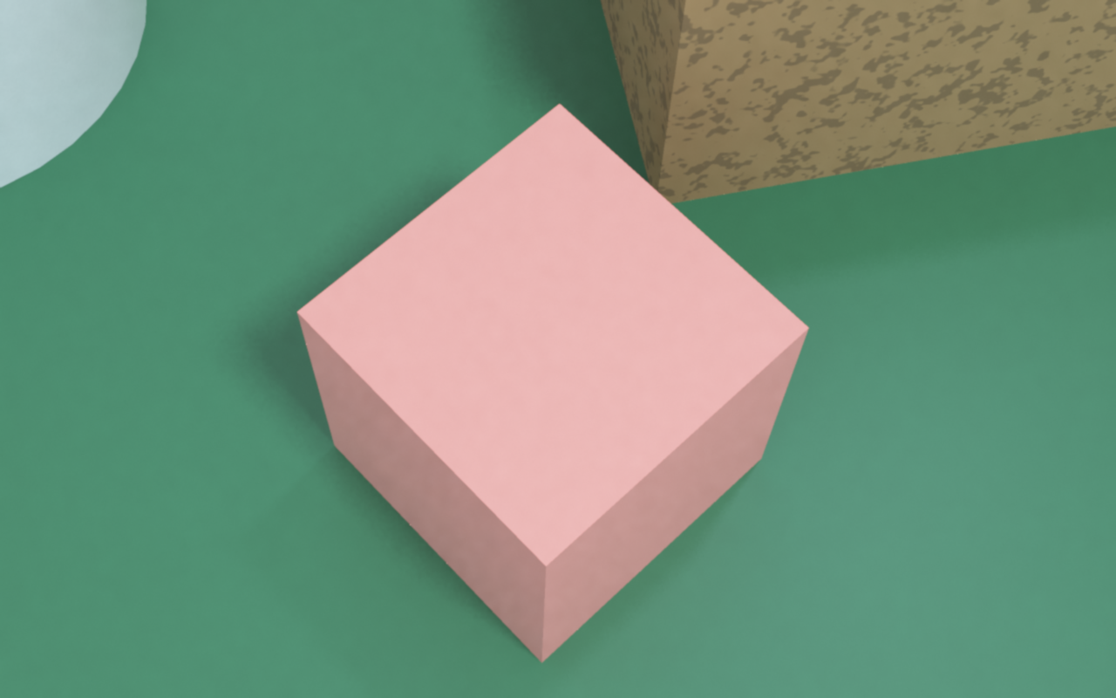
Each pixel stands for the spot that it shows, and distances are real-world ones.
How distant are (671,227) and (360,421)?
2.14 inches

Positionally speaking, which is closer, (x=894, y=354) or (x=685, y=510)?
(x=685, y=510)

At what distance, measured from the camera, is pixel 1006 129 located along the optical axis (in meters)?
0.30

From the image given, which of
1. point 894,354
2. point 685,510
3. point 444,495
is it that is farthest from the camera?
point 894,354

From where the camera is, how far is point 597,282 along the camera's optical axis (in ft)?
0.76

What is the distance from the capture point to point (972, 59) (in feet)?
0.89

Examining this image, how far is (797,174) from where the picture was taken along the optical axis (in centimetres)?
29.5

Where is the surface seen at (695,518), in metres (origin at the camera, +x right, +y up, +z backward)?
(0.022, -0.028, -0.269)

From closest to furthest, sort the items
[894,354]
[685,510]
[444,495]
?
[444,495] < [685,510] < [894,354]

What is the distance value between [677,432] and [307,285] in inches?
3.57

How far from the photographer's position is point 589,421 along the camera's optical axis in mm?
223

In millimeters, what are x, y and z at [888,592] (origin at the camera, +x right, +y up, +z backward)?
(53, -39, -266)

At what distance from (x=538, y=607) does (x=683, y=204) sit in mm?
91

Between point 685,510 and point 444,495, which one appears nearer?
point 444,495

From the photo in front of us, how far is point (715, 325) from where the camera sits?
22.9 centimetres

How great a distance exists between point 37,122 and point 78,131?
12mm

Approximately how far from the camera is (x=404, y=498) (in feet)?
0.84

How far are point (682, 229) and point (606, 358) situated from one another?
23mm

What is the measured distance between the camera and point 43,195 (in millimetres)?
293

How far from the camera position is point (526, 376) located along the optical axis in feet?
0.74

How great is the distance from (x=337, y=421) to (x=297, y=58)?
3.24 inches

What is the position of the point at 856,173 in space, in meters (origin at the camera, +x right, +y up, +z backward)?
(0.054, 0.032, -0.299)
